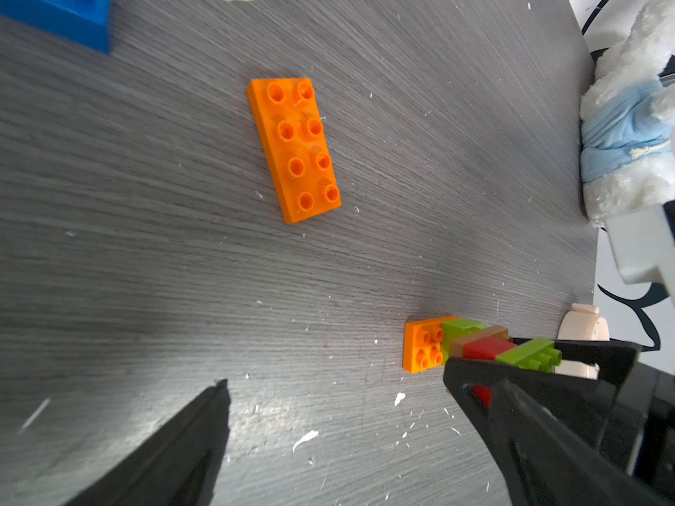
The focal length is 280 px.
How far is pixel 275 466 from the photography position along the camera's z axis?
0.499ft

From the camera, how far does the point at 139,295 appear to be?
0.116 metres

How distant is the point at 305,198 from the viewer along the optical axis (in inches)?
5.68

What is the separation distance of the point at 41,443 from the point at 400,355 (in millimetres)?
177

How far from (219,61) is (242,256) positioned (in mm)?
83

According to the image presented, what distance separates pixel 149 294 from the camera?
0.386 feet

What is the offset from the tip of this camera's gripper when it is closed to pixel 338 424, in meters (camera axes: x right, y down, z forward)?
(-0.005, 0.050, 0.078)

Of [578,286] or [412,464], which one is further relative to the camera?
[578,286]

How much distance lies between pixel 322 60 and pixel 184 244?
0.391ft

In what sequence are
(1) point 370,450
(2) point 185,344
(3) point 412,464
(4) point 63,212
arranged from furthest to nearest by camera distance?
(3) point 412,464 → (1) point 370,450 → (2) point 185,344 → (4) point 63,212

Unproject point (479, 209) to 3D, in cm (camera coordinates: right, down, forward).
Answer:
(13.8, -3.9, 26.4)

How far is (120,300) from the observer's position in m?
0.113

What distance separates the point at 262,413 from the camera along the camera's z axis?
5.79 inches

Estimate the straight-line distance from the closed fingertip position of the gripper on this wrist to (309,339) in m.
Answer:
0.068

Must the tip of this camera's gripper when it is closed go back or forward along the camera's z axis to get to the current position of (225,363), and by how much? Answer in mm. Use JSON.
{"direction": "forward", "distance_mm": 39}

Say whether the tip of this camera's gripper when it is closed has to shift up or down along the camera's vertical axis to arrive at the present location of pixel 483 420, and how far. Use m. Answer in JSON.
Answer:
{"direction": "down", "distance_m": 0.032}

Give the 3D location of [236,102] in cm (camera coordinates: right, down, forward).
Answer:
(-4.6, -6.6, 13.3)

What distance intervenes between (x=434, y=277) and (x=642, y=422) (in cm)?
14.2

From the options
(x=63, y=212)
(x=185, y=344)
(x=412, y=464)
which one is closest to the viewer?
(x=63, y=212)

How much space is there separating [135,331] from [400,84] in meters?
0.203

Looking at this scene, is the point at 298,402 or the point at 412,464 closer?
the point at 298,402

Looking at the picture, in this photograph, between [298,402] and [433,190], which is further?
[433,190]

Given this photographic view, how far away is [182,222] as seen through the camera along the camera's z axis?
123mm

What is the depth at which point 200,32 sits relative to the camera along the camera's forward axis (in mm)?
123

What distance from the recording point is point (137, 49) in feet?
0.366

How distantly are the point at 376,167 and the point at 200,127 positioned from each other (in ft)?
0.341

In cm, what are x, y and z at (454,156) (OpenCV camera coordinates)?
(10.2, -7.9, 23.6)
